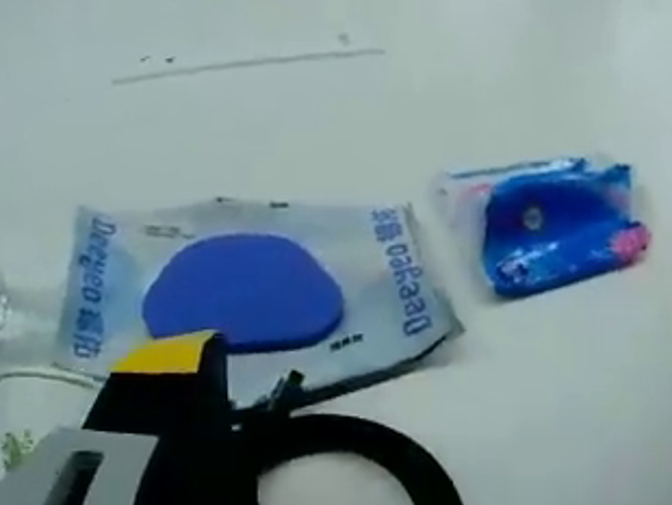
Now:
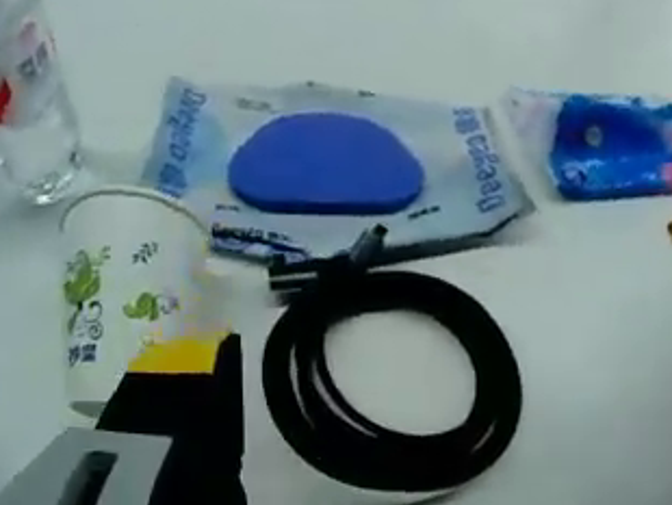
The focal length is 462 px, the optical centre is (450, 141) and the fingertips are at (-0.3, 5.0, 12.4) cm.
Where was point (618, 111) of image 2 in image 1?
[558, 185]
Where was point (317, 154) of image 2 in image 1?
[231, 285]
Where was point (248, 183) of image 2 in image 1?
[163, 324]
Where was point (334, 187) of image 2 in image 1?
[250, 322]
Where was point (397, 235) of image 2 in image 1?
[318, 374]
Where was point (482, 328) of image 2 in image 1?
[420, 465]
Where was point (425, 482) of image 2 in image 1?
out of view
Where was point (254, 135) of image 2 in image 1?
[166, 267]
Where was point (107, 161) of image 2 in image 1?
[33, 300]
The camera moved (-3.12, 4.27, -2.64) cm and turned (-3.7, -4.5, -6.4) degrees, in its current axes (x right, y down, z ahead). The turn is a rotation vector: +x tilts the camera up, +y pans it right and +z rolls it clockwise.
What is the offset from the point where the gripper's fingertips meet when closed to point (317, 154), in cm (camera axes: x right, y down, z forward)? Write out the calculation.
Same point in image 1: (231, 285)
Lens distortion: too large to triangulate
Depth by eye ≈ 25.6 cm
Right of the camera ≈ -7.6 cm
Down from the camera ≈ 0.8 cm
From the fingertips = (right, down, depth) − fingertips = (-7.6, 0.8, 25.6) − (-0.3, 5.0, 12.4) = (-7.3, -4.2, 13.2) cm
Would the fingertips close on that exact spot? no
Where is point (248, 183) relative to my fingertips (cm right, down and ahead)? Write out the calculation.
Same point in image 1: (163, 324)
Lens distortion: too large to triangulate
Depth by eye ≈ 23.1 cm
Right of the camera ≈ -10.9 cm
Down from the camera ≈ 2.2 cm
From the fingertips = (right, down, depth) − fingertips = (-10.9, 2.2, 23.1) − (-0.3, 5.0, 12.4) = (-10.6, -2.8, 10.7) cm
Would the fingertips close on that exact spot? no
